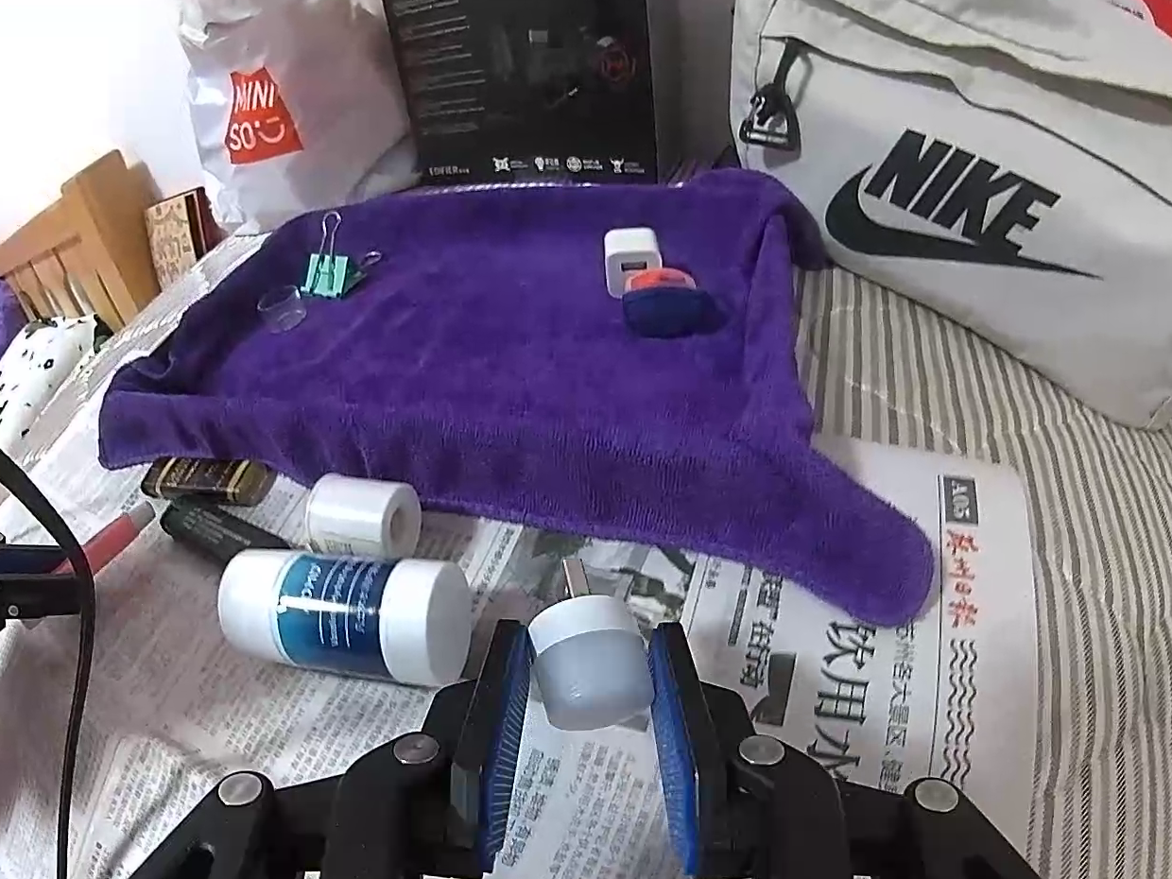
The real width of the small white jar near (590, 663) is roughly 2 cm.
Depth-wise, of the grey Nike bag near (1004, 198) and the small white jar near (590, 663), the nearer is the small white jar.
